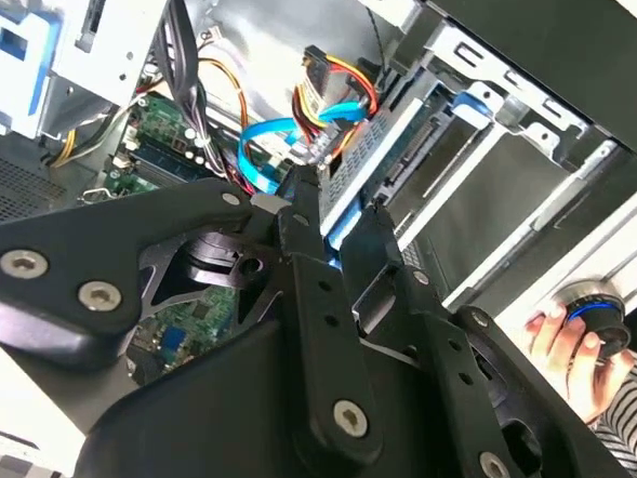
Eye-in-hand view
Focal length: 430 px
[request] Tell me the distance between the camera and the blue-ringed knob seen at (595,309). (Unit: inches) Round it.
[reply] 17 inches
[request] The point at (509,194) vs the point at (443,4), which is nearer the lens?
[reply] The point at (443,4)
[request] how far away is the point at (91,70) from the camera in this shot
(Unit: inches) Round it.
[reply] 7 inches
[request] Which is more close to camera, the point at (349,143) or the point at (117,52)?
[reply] The point at (117,52)
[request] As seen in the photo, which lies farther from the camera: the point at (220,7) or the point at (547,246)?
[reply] The point at (220,7)
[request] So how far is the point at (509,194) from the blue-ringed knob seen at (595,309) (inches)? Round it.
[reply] 9 inches
